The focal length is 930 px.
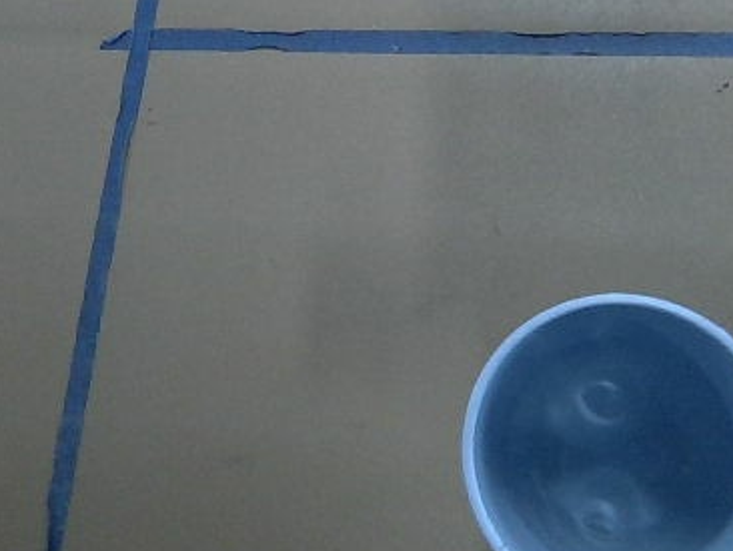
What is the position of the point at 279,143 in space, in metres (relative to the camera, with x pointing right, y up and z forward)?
(-0.035, 0.053, 0.374)

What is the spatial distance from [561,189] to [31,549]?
241 millimetres

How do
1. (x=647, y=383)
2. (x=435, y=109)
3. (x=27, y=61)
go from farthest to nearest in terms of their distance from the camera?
(x=27, y=61) → (x=435, y=109) → (x=647, y=383)

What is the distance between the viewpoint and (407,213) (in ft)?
1.17

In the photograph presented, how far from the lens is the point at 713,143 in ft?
1.10

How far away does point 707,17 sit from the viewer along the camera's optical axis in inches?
13.54

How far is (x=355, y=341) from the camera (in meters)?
0.35

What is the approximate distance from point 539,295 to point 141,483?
0.540ft

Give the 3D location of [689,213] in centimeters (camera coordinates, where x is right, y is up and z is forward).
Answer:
(11.9, 2.3, 33.2)

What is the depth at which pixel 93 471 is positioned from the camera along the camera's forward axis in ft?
1.20

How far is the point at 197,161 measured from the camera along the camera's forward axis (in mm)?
381

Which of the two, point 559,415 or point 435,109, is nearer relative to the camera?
point 559,415

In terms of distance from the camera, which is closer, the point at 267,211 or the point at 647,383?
the point at 647,383

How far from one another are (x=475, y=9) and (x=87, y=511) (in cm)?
24.5

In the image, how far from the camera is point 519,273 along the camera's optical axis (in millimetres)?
342

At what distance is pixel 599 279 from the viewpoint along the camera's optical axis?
1.098 feet

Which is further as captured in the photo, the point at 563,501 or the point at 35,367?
the point at 35,367

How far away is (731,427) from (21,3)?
13.51 inches

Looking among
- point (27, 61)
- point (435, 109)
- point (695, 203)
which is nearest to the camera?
point (695, 203)

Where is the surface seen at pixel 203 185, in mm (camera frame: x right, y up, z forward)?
(-66, 37, 378)

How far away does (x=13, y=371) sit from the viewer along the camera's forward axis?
38.1 centimetres

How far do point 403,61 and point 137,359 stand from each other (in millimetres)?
157

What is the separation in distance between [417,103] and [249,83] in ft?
0.23
